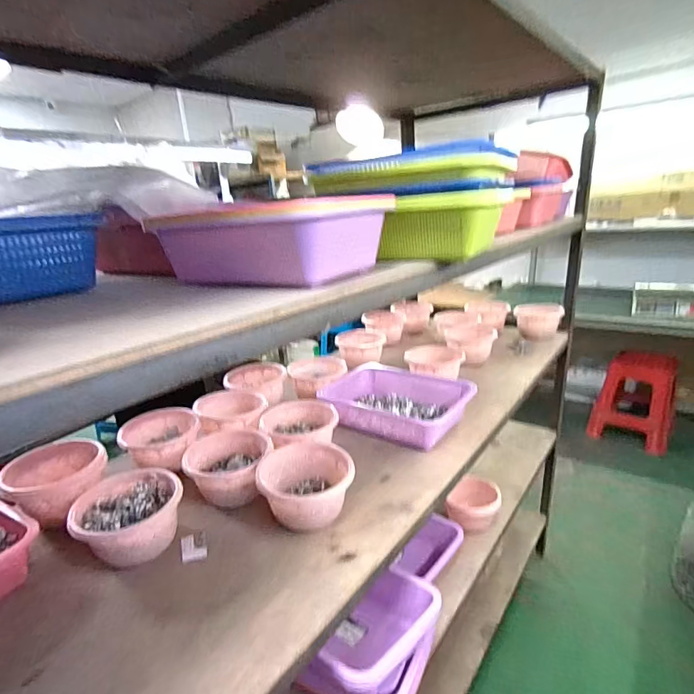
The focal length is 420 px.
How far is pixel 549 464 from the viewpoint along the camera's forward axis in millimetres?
1494

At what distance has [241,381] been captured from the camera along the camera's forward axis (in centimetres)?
100.7

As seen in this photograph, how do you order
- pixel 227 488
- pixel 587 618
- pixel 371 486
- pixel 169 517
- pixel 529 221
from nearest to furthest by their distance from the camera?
1. pixel 169 517
2. pixel 227 488
3. pixel 371 486
4. pixel 529 221
5. pixel 587 618

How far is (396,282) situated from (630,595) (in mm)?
1520

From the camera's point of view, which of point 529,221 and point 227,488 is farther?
point 529,221

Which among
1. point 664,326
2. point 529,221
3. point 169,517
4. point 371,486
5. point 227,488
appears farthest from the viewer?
point 664,326

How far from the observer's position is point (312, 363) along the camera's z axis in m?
1.01

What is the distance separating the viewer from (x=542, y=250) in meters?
2.68

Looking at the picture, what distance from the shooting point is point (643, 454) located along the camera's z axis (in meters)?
2.05

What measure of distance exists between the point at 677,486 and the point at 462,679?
4.951ft

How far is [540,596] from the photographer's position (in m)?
1.38

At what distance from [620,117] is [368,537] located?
255.7 centimetres

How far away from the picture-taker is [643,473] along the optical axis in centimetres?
201.8

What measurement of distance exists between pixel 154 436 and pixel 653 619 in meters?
1.56

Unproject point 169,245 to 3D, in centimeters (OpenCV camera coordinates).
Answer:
(-21.2, -11.7, 51.1)

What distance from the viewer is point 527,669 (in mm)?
1202

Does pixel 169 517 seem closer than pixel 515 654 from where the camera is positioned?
Yes

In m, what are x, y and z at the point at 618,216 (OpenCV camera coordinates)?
(1.364, -0.642, 2.234)

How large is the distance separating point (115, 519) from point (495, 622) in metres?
1.08

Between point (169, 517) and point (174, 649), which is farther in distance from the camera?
point (169, 517)

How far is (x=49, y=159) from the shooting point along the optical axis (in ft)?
4.40

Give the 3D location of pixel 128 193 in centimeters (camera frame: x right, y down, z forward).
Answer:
(-24.3, -16.7, 48.0)

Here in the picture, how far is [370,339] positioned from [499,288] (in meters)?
1.79
